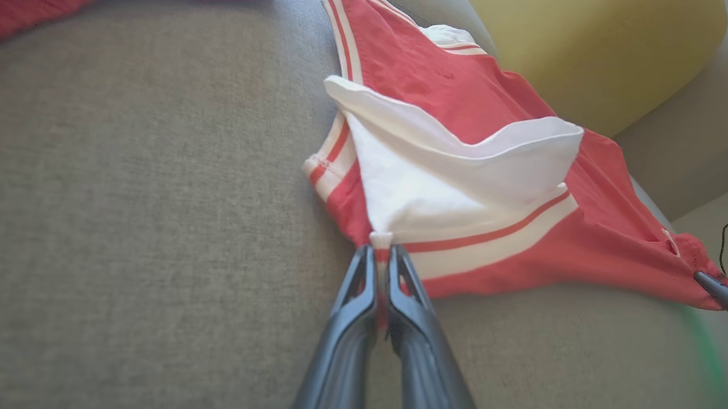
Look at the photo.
Judging from the image, how far is pixel <315, 264> from the yellow cushion @ <581, 30>?
a) 8.0 inches
b) 29.3 inches
c) 15.3 inches
Answer: b) 29.3 inches
Judging from the image, how far is pixel <325, 387> from pixel <523, 69>?
a) 14.0 inches
b) 20.8 inches
c) 30.9 inches
Answer: c) 30.9 inches
Judging from the image, how far is pixel <378, 394> from pixel <541, 127>?
a) 5.5 inches
b) 11.8 inches
Answer: a) 5.5 inches
Judging from the image, how far is pixel <298, 298> from pixel <249, 406>?
a) 1.3 inches
b) 1.8 inches
Answer: a) 1.3 inches
The yellow cushion @ <581, 30> or pixel <325, 387>, which one's closer?
a) pixel <325, 387>
b) the yellow cushion @ <581, 30>
Answer: a) pixel <325, 387>
Guess how far pixel <541, 127> is from the lens.
a) 1.6 inches
b) 4.0 inches
c) 2.6 inches
d) 6.2 inches
Answer: d) 6.2 inches
